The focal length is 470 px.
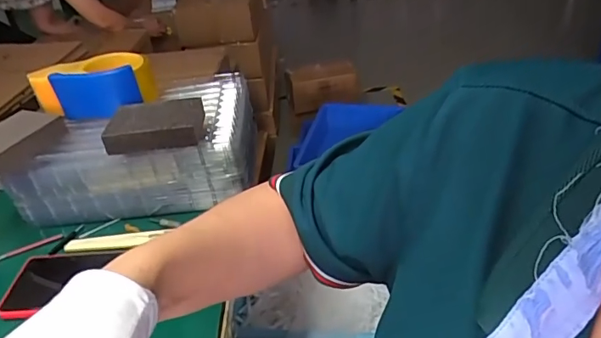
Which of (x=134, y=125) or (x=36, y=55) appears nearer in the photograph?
(x=134, y=125)

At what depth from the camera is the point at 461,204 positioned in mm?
237

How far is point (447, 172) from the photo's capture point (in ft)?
0.813

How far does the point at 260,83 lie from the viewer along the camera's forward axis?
79.44 inches

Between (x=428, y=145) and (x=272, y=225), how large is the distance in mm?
146

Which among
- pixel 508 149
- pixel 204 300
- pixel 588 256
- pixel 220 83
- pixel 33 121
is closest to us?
pixel 588 256

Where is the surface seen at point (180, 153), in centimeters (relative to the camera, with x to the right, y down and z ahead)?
(-13.5, -1.8, 53.4)

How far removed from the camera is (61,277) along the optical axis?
0.626 m

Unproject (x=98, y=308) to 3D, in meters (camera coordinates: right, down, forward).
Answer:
(-0.097, 0.067, 0.227)

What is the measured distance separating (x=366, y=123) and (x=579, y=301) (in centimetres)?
147.3

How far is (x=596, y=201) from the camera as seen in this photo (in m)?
0.181

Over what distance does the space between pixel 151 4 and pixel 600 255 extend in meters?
2.008

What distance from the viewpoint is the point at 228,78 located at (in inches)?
25.70

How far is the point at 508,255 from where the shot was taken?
206mm

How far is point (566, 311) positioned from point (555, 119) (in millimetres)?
87

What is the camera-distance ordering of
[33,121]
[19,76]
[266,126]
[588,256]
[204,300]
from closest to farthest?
[588,256] → [204,300] → [33,121] → [19,76] → [266,126]

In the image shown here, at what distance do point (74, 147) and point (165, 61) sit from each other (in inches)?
33.87

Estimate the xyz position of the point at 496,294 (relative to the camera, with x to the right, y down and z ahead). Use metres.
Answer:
(0.083, 0.053, 0.202)

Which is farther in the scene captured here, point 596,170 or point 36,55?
point 36,55

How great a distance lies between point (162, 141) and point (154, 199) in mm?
89

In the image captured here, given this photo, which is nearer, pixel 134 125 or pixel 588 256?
pixel 588 256

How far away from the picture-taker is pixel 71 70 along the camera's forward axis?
583 mm

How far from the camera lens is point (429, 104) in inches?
10.80
